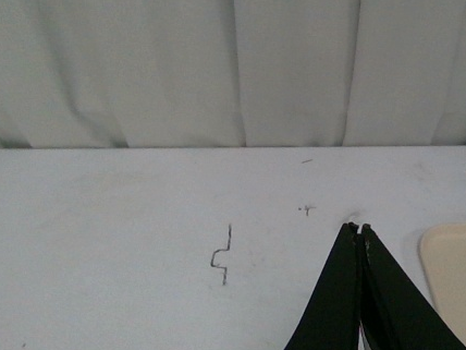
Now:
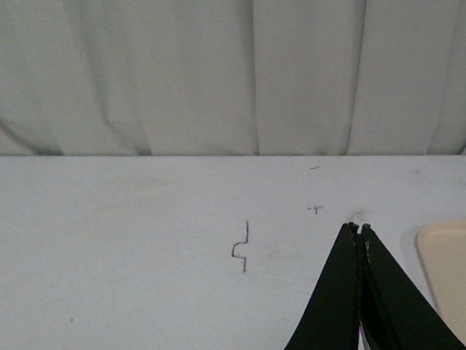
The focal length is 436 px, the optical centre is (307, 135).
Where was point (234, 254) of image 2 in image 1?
[214, 264]
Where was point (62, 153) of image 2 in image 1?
[30, 145]
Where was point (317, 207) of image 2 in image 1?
[308, 207]
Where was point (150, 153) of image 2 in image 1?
[126, 144]
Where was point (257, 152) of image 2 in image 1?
[244, 143]
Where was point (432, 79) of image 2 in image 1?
[438, 62]
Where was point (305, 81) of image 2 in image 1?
[294, 66]
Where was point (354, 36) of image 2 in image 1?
[349, 15]
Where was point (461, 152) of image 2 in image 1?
out of view
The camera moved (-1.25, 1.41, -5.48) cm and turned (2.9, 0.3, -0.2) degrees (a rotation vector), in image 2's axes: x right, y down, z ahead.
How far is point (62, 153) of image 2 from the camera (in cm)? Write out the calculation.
In image 1: (30, 145)
Lens distortion: small
Corrected for the turn = (30, 145) rotated by (-2.9, -0.3, 0.2) degrees = (26, 166)
Parallax in x = 26 - 62 = -36 px
Pixels from centre = 26 - 307 = -281 px
Depth = (focal length * move right - pixels from centre * move ahead) / parallax = (436 * (-1.25) - (-281) * (-5.48)) / (-36) = (-545 - 1539.88) / (-36) = -2084.88 / (-36) = 57.9 cm
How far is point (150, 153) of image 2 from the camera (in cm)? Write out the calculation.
In image 1: (126, 144)
Lens distortion: small
Corrected for the turn = (126, 144) rotated by (-2.9, -0.3, 0.2) degrees = (123, 166)
Parallax in x = 123 - 150 = -27 px
Pixels from centre = 123 - 307 = -184 px
Depth = (focal length * move right - pixels from centre * move ahead) / parallax = (436 * (-1.25) - (-184) * (-5.48)) / (-27) = (-545 - 1008.32) / (-27) = -1553.32 / (-27) = 57.5 cm
